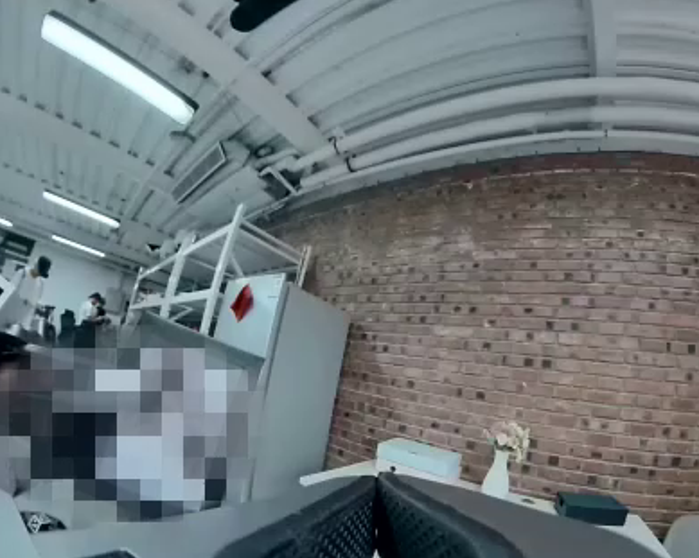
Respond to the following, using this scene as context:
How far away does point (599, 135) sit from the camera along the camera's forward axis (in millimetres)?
1088

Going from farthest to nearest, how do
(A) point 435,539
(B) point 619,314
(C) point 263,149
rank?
(C) point 263,149, (B) point 619,314, (A) point 435,539

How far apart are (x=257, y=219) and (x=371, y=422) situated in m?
2.538

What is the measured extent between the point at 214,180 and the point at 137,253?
2.883m

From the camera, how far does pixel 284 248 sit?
6.683 feet

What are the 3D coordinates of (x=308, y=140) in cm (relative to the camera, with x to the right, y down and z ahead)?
(-34.4, -113.7, 219.8)

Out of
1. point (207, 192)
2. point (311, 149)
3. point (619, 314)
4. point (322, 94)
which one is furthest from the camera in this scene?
point (207, 192)

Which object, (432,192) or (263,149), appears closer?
(432,192)

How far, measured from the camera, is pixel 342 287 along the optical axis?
1922 mm

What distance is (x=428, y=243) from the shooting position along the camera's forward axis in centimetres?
163.9

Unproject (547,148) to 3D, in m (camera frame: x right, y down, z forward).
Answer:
(1.166, -0.863, 1.398)

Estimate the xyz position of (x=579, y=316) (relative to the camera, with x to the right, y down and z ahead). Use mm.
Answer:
(1039, 126, 982)

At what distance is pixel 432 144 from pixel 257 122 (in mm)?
1555

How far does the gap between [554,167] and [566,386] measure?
123.9 centimetres

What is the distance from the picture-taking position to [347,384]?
1574 millimetres

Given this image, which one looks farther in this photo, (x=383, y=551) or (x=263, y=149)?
(x=263, y=149)

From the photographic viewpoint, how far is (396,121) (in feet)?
5.175

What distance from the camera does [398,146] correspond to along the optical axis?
1715 mm

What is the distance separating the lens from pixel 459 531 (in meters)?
0.048

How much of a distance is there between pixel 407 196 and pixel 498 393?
1.420 metres

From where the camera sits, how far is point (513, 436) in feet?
2.566

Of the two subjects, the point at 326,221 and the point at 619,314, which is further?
the point at 326,221

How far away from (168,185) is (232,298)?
279.9 centimetres
